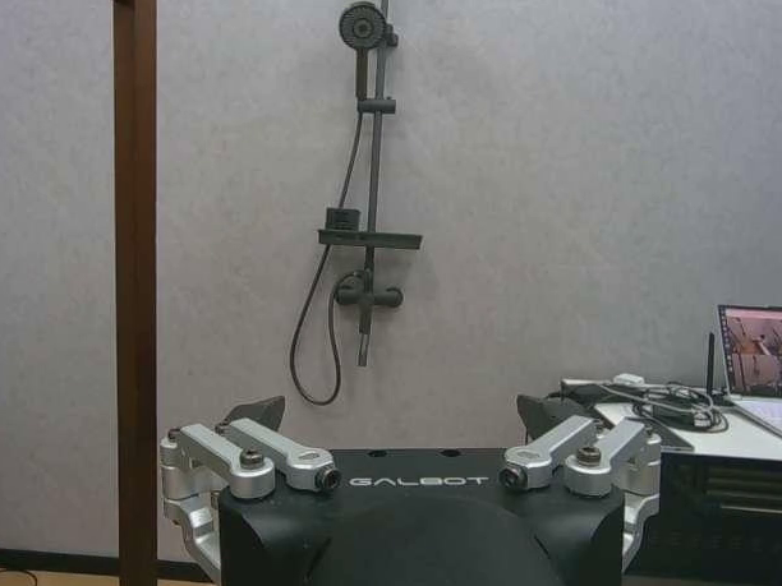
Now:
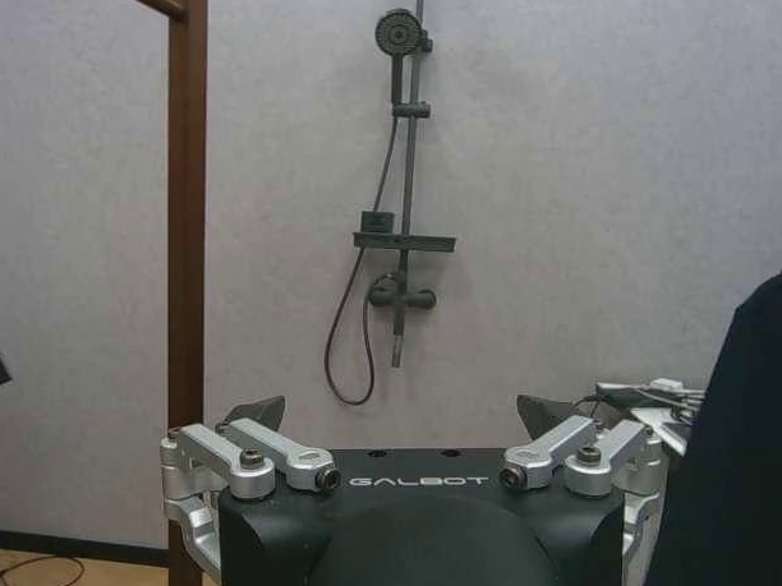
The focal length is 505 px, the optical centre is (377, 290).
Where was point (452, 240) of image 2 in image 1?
[419, 238]
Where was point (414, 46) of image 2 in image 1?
[379, 40]
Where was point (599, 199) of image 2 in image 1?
[564, 197]
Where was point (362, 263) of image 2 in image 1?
[327, 261]
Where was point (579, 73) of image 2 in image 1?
[544, 71]
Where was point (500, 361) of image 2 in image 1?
[467, 359]
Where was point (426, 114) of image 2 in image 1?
[391, 109]
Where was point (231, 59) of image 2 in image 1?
[191, 50]
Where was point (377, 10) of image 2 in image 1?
[341, 3]
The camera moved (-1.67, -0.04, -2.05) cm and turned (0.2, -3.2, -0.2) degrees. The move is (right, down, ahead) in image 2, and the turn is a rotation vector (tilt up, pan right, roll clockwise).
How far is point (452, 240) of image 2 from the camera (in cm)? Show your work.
In image 1: (419, 238)
Lens distortion: small
Without the rotation = (419, 238) rotated by (-0.2, 3.2, 0.2) degrees = (448, 240)
Disparity in x = 448 - 452 = -4 px, too small to triangulate
Estimated depth: about 137.4 cm
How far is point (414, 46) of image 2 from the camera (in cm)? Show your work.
In image 1: (379, 40)
Lens distortion: small
Without the rotation = (379, 40) rotated by (-0.2, 3.2, 0.2) degrees = (408, 42)
Disparity in x = 408 - 414 = -6 px, too small to triangulate
Estimated depth: about 124.4 cm
